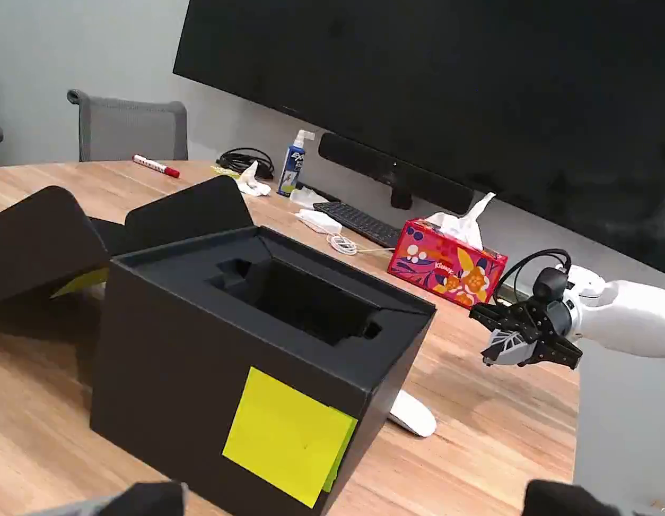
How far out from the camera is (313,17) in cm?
151.6

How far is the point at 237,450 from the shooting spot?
35.3 centimetres

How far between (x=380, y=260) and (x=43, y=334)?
2.647ft

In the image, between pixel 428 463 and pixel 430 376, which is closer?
pixel 428 463

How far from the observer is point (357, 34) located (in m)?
1.477

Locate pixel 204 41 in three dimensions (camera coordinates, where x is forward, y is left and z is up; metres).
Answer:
(1.653, 0.393, 0.674)

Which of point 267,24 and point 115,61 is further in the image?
point 115,61

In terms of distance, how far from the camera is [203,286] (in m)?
0.393

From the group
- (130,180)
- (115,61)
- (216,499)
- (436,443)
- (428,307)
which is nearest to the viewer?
(216,499)

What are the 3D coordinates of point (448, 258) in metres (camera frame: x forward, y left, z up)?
(1.086, -0.244, 0.006)

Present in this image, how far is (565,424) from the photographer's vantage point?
71.4cm

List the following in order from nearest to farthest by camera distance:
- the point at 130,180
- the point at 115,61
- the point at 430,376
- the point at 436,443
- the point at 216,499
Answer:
the point at 216,499 → the point at 436,443 → the point at 430,376 → the point at 130,180 → the point at 115,61

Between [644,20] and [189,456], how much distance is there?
138.2cm

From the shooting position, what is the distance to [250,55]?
5.272ft

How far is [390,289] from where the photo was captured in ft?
1.690

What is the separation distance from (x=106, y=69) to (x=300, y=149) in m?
0.947

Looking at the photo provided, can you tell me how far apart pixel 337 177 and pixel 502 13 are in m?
0.645

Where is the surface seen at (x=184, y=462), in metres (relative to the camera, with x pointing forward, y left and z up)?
(0.377, 0.116, -0.153)

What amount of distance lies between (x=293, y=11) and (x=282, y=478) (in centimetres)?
147.5

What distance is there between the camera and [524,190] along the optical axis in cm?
135.8

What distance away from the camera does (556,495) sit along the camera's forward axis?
8.9 cm

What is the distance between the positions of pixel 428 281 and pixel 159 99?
1.280m

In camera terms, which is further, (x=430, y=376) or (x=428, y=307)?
(x=430, y=376)
